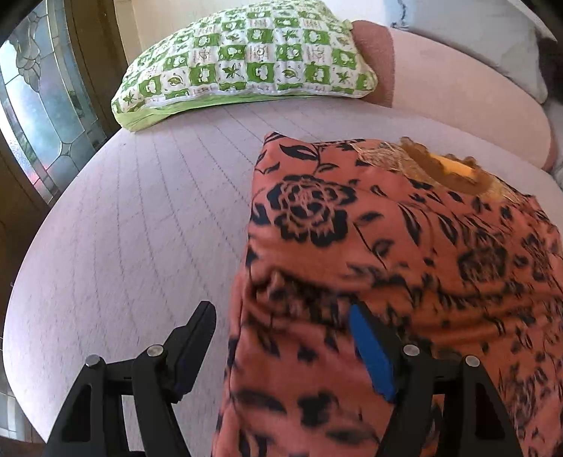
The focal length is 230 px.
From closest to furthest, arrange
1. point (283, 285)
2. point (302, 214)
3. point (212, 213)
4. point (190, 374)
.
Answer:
point (190, 374), point (283, 285), point (302, 214), point (212, 213)

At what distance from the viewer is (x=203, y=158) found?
28.7 centimetres

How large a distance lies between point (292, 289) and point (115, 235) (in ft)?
0.654

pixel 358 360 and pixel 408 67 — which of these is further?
pixel 408 67

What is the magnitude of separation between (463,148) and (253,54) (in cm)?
45.4

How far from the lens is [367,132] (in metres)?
0.337

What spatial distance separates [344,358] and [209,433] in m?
0.100

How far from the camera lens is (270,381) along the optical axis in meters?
0.113

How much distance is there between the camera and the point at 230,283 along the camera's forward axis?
16.7 centimetres

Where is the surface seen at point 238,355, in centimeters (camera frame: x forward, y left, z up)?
(12.2, 2.6, -7.6)

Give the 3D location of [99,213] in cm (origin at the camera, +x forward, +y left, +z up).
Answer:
(22.9, 23.4, 2.4)

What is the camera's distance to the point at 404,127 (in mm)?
370

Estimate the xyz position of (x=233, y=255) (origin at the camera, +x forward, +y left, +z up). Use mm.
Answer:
(183, 39, -22)

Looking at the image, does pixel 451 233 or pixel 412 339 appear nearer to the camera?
pixel 412 339

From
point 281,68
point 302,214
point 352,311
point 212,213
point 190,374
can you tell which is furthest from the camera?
point 281,68

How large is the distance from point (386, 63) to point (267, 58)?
309 mm

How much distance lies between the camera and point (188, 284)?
6.56 inches

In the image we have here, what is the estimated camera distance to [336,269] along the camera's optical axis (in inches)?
5.87

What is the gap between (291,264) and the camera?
14.5 cm

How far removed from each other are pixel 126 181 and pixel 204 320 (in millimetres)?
279

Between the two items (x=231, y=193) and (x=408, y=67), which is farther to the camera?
(x=408, y=67)

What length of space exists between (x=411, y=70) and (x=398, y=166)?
16.33 inches

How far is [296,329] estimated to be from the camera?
0.431 ft
